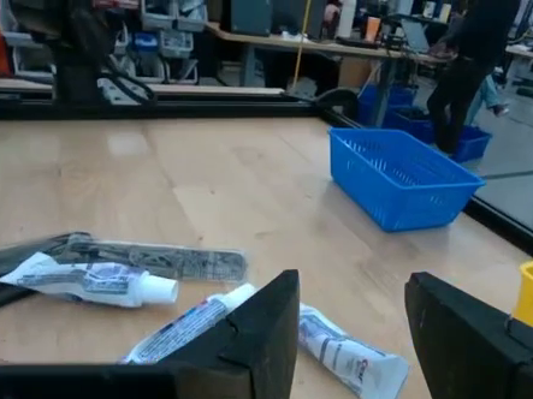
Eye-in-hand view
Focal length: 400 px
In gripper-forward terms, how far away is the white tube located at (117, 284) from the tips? ~11.7 cm
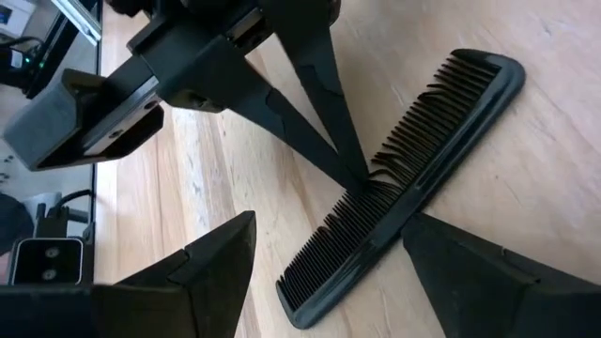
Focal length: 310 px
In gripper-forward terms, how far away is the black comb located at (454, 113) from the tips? ~2.6 cm
